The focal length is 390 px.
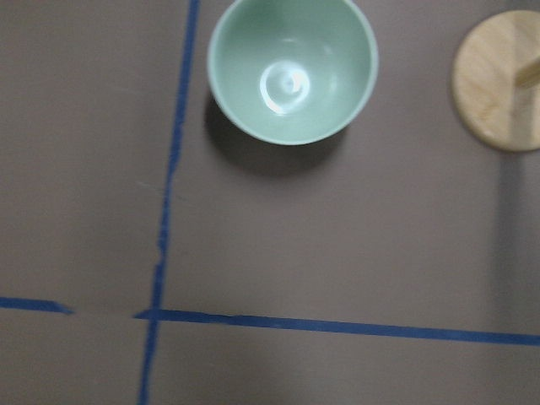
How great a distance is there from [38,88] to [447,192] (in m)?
0.393

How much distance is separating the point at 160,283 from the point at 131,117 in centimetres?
15.5

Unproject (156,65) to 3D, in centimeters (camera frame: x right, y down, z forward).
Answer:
(-10.7, -12.7, 36.4)

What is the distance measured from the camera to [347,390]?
357 mm

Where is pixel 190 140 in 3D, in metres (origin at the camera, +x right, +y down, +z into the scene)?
(-0.075, -0.056, 0.362)

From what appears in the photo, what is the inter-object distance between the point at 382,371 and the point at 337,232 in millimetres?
134

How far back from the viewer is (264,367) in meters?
0.355

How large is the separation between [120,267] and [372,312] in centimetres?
23.5

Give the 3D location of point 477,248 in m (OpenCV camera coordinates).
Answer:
(0.194, 0.044, 0.366)

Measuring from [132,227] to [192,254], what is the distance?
0.061 metres

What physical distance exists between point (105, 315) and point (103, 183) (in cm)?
12.0

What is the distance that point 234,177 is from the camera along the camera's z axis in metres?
0.362

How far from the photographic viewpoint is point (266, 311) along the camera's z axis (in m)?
0.357

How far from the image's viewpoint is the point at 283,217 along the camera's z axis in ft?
1.186

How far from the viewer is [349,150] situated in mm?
366

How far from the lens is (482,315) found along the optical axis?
14.30 inches

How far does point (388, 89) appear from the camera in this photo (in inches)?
14.55

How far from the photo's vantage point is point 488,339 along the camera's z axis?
363 mm
